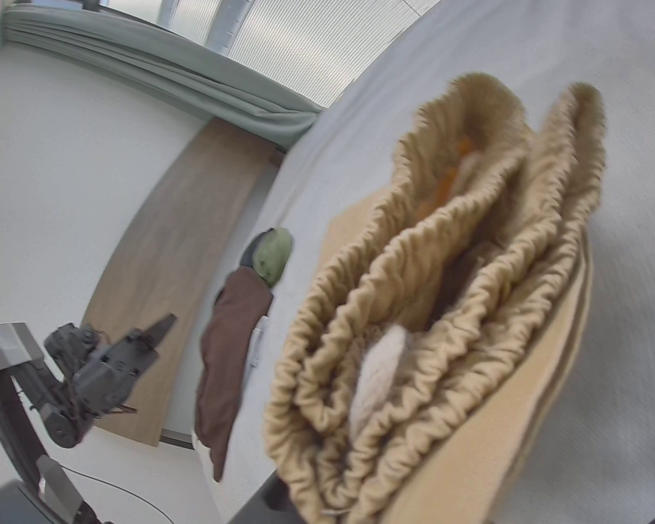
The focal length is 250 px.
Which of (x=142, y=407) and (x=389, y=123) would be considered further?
(x=142, y=407)

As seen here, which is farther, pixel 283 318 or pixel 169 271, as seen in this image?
pixel 169 271

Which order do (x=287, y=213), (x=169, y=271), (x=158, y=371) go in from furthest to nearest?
(x=169, y=271) > (x=158, y=371) > (x=287, y=213)

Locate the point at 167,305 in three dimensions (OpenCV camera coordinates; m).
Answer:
(-0.595, 0.147, 0.841)

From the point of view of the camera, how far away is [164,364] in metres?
0.759

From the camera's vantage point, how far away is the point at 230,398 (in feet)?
1.250

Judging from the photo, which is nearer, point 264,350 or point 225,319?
point 264,350

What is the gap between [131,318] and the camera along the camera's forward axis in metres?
0.760

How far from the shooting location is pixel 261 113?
113.2 cm

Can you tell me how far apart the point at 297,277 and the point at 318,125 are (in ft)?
2.701

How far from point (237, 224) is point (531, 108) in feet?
3.691

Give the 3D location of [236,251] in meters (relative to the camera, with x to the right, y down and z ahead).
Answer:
(-0.396, -0.047, 1.064)

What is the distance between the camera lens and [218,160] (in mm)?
1155

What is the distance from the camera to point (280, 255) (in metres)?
0.457

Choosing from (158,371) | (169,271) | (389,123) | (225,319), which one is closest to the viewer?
(389,123)

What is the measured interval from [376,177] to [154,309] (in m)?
0.907

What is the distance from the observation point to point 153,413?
2.216 ft

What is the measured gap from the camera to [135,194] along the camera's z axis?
0.934 m

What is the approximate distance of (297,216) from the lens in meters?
0.532

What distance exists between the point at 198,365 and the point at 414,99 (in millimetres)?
997

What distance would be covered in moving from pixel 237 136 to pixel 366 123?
1.077 meters

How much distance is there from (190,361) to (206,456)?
1.385 feet

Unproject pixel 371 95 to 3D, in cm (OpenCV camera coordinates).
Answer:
(9.2, -38.6, 51.5)
